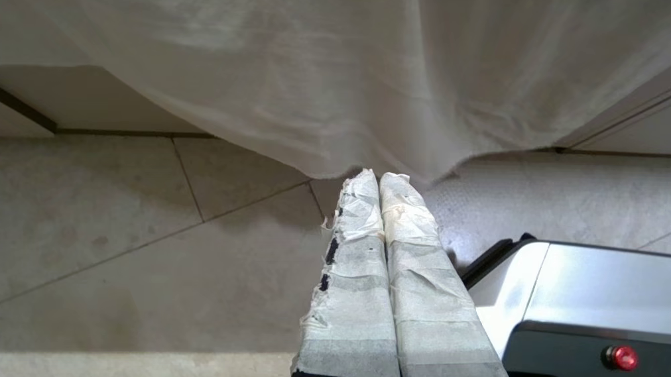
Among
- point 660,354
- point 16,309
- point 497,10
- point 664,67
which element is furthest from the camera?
point 16,309

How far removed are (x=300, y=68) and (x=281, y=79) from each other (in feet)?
0.059

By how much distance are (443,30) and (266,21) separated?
144mm

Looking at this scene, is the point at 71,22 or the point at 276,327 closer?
the point at 71,22

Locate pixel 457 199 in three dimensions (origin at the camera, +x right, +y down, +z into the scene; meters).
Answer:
(0.210, 0.020, 0.743)

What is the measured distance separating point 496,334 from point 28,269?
0.704m

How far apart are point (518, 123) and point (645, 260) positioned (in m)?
0.217

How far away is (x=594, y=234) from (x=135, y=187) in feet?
2.606

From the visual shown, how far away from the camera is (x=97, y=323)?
2.180 feet

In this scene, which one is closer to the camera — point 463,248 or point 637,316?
point 637,316

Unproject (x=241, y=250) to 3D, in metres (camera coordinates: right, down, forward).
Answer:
(-0.154, 0.101, 0.701)

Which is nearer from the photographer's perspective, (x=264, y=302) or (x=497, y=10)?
(x=497, y=10)

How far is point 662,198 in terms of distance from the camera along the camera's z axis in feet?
2.522

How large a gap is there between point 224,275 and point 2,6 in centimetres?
46.7

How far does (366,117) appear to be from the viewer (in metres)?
0.415

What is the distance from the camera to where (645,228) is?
0.755 meters

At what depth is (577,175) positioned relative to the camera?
760mm

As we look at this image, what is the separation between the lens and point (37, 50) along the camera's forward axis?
0.351m

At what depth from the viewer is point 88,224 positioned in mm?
703

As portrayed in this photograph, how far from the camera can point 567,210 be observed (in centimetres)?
75.1

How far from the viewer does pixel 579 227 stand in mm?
747

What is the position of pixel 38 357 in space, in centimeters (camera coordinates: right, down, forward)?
(-45.6, 26.0, 64.9)

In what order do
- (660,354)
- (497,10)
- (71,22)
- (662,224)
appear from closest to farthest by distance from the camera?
1. (71,22)
2. (497,10)
3. (660,354)
4. (662,224)
